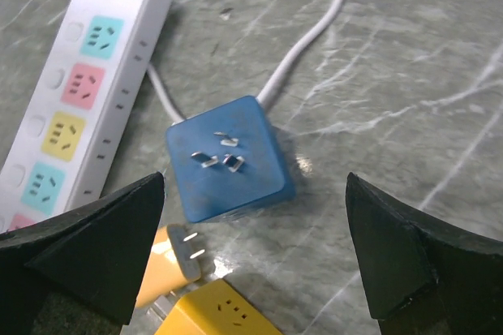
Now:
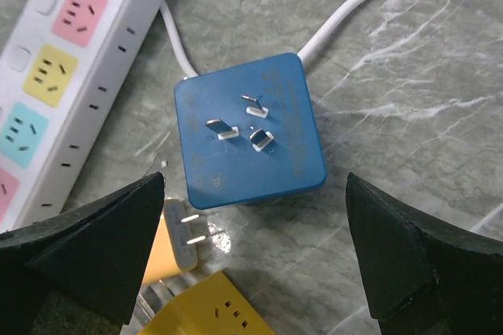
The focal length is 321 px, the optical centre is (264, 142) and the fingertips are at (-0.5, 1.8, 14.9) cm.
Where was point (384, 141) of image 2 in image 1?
[338, 152]
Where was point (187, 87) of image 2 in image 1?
[175, 130]
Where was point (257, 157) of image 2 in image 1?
[233, 176]
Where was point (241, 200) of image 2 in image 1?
[224, 211]
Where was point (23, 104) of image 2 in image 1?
[42, 162]
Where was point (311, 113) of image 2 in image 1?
[270, 138]
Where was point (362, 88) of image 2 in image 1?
[315, 112]
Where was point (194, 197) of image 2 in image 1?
[189, 215]
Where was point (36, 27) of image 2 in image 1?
[48, 99]
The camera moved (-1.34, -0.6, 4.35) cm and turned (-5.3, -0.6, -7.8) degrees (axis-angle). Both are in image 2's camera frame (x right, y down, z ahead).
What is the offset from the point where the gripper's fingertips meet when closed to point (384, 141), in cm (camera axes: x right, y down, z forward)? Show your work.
In image 1: (338, 152)
Lens distortion: small
Without the rotation = (338, 152) rotated by (5.3, 0.6, 7.8) degrees = (342, 133)
Disparity in x = 342 - 384 = -42 px
Pixels from centre = 342 - 264 = 78 px
Depth = (focal length × move right - pixels from centre × move ahead) / disparity = (321 × (-1.34) - 78 × 4.35) / (-42) = (-430.14 - 339.3) / (-42) = -769.44 / (-42) = 18.3 cm
Right of the camera = (x - centre x) × depth / focal length = (384 - 264) × 18.3 / 321 = 6.8 cm
Down from the camera = (y - centre y) × depth / focal length = (141 - 142) × 18.3 / 321 = -0.1 cm
Offset = (right, down, depth) - fingertips = (6.8, -0.1, 18.3) - (-0.5, 1.8, 14.9) = (7.3, -1.9, 3.4) cm
Between the fingers? no
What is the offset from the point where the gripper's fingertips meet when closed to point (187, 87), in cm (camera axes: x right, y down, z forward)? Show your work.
In image 1: (175, 130)
Lens distortion: small
Without the rotation = (175, 130) rotated by (5.3, 0.6, 7.8) degrees = (182, 88)
Disparity in x = 182 - 187 = -5 px, too small to triangulate
Depth ≈ 14.5 cm
Right of the camera = (x - centre x) × depth / focal length = (187 - 264) × 14.5 / 321 = -3.5 cm
Down from the camera = (y - centre y) × depth / focal length = (87 - 142) × 14.5 / 321 = -2.5 cm
Offset = (right, down, depth) - fingertips = (-3.5, -2.5, 14.5) - (-0.5, 1.8, 14.9) = (-3.0, -4.3, -0.4) cm
Between the fingers? no
